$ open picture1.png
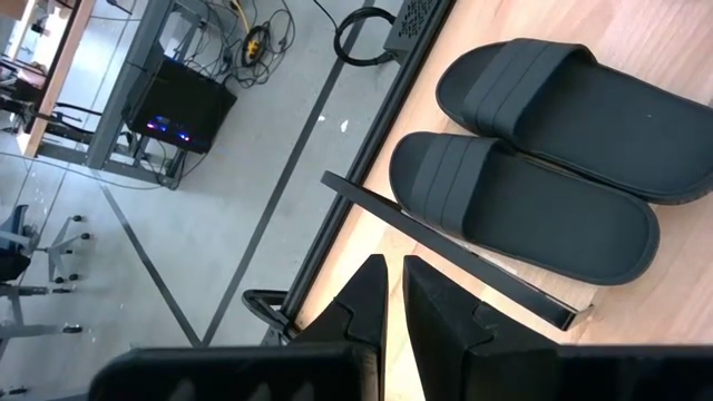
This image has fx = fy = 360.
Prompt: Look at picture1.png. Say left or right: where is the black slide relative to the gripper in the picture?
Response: right

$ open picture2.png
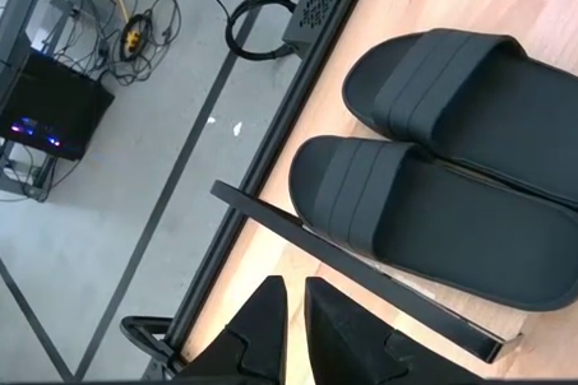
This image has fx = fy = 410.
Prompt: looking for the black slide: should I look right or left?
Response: right

